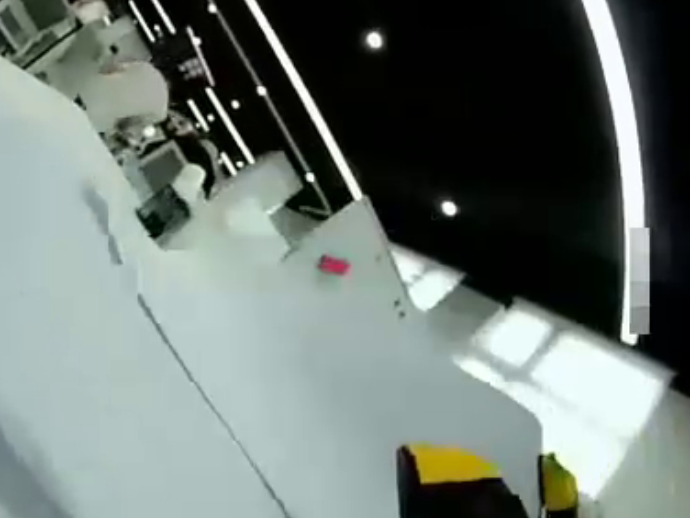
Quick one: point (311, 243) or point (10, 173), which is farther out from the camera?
point (311, 243)

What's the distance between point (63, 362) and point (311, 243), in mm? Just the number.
1108

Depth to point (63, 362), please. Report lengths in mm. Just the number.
152

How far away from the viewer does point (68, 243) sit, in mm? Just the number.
258

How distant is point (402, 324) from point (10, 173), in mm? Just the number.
1514

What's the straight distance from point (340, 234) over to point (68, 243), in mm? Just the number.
1069

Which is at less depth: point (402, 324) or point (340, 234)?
point (340, 234)

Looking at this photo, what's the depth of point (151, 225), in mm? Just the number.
727

